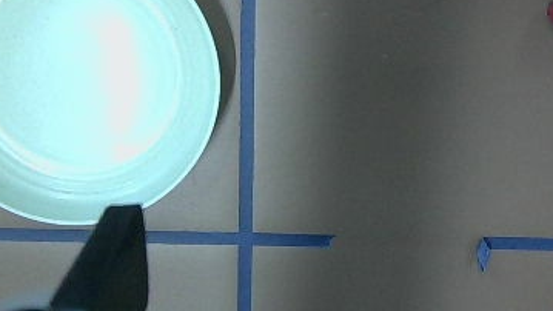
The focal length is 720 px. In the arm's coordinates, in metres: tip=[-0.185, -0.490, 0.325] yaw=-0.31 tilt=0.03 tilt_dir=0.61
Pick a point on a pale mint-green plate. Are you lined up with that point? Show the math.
Pale mint-green plate: pixel (68, 74)
Spot straight below the gripper: (326, 20)
Gap right in the image ≈ -0.174 m
Gap up in the image ≈ -0.035 m
Image right, in the arm's axes = (cos(yaw), sin(yaw)) = (cos(-0.31), sin(-0.31)) = (0.952, -0.305)
Image up, in the arm's axes = (-sin(yaw), cos(yaw)) = (0.305, 0.952)
Move = gap right * image right + gap up * image up = -0.174 * (0.952, -0.305) + (-0.035) * (0.305, 0.952) = (-0.176, 0.020) m
Goal = tip + move = (-0.185, -0.490) + (-0.176, 0.020) = (-0.361, -0.470) m
Length of the move = sqrt((-0.176)^2 + 0.020^2) = 0.177 m
Lined up (within 0.02 m)? 0.177 >= 0.02, so no
